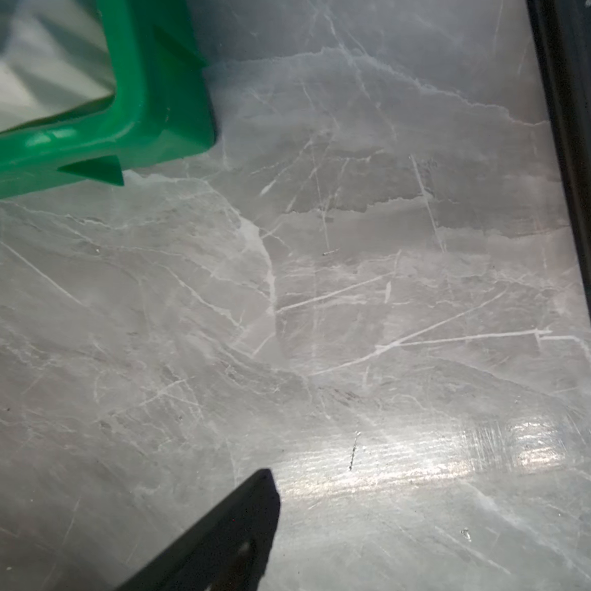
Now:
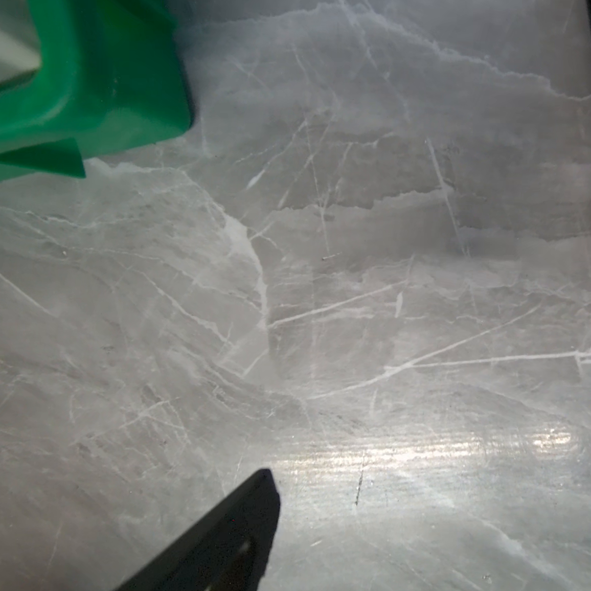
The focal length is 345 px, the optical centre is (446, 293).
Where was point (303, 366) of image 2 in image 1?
[305, 346]
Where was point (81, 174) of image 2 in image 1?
[121, 182]
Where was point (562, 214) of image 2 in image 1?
[521, 216]
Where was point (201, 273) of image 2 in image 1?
[218, 267]
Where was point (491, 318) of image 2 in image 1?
[464, 302]
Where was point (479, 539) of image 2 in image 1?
[458, 497]
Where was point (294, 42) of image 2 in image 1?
[302, 77]
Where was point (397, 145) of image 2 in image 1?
[386, 161]
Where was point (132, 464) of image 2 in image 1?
[149, 439]
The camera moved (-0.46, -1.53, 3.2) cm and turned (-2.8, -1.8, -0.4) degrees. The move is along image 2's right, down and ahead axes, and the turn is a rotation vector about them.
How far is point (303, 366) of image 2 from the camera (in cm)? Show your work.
In image 1: (305, 346)
Lens distortion: small
Corrected for the turn = (305, 346) rotated by (2.8, 1.8, 0.4) degrees = (318, 327)
Parallax in y = 327 - 366 = -39 px
Pixels from centre = 327 - 293 = 34 px
Depth = (focal length * move down - pixels from centre * move ahead) / parallax = (345 * (-1.53) - 34 * 3.2) / (-39) = (-527.85 - 108.8) / (-39) = -636.65 / (-39) = 16.3 cm
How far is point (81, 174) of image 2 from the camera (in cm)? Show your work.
In image 1: (121, 182)
Lens distortion: small, but non-square pixels can throw off triangulation
Depth by eye ~ 15.1 cm
